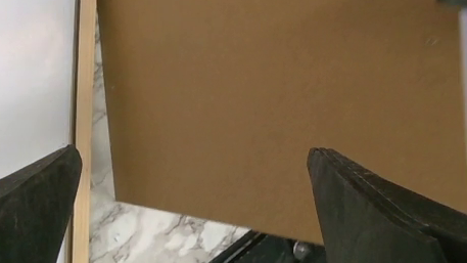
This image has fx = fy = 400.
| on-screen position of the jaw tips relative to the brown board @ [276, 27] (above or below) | below |
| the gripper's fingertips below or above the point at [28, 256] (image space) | above |
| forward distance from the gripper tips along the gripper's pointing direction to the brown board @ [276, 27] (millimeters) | 95 |
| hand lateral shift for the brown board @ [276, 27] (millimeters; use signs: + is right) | 41 |
